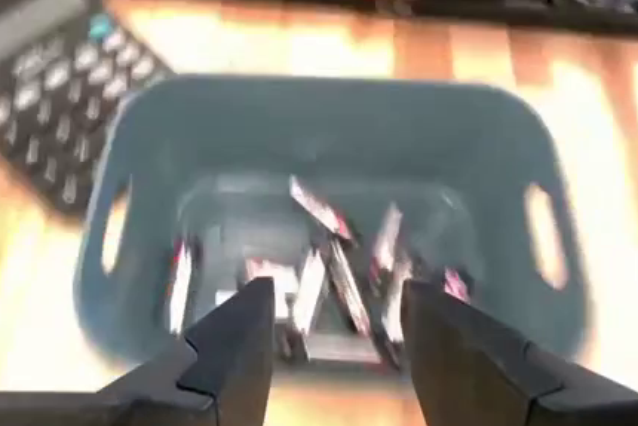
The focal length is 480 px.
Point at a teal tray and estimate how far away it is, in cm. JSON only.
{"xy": [438, 147], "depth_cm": 26.8}
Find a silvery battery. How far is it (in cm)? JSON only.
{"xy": [343, 275], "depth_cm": 25.3}
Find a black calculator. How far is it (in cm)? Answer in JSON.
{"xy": [36, 64], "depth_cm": 28.9}
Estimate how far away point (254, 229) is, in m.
0.27
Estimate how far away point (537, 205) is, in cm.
23.7
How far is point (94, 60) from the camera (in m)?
0.29
